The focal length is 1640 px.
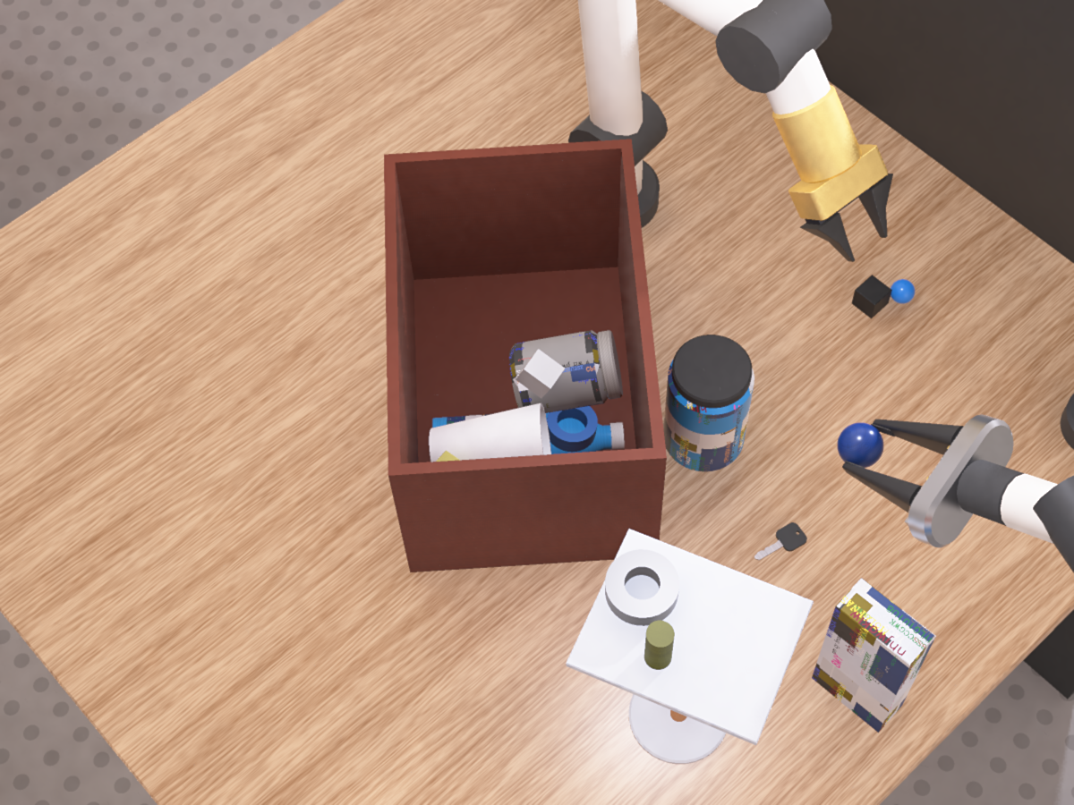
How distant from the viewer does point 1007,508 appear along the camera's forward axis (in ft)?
4.485

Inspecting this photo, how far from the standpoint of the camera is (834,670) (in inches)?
62.73

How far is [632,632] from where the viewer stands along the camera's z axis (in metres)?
1.444

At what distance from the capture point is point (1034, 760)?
2.518 meters

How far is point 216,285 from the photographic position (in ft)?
6.264

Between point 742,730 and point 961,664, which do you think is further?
point 961,664

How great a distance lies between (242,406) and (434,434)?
28.7 centimetres

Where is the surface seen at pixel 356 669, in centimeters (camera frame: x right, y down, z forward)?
(-18.3, 27.1, 166.8)

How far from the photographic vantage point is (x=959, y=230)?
1.921 metres

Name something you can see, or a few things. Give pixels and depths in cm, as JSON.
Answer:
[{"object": "block", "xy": [871, 296], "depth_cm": 184.3}]

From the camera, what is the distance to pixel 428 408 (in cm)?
181.6

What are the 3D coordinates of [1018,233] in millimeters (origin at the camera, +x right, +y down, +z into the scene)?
(561, -197, 1916)

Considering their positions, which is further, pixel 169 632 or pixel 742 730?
pixel 169 632

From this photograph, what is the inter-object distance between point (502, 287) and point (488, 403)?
0.510 ft

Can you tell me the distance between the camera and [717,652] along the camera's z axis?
143.3 centimetres

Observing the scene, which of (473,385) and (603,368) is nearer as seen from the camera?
(603,368)

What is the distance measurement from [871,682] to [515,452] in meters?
0.406

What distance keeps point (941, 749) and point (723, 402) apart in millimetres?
1122
